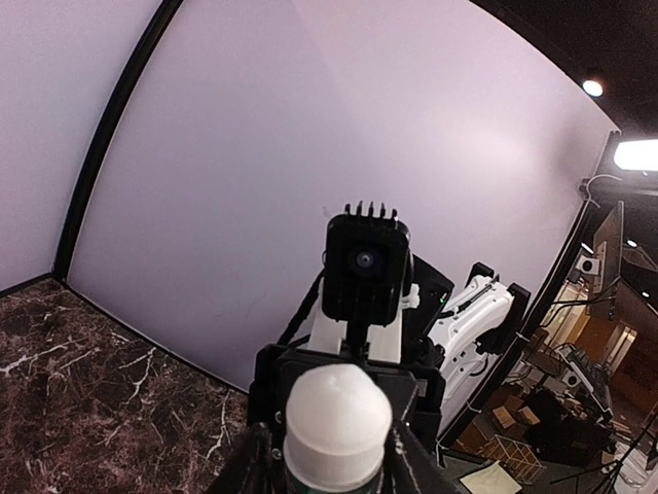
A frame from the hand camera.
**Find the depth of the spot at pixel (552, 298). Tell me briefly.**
It's about 26.2 in away.

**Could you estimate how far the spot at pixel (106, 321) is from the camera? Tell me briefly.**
Approximately 24.4 in.

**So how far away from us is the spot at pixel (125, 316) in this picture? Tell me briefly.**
The depth is 28.2 in.

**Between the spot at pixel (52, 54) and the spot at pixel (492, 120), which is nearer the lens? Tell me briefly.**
That's the spot at pixel (52, 54).

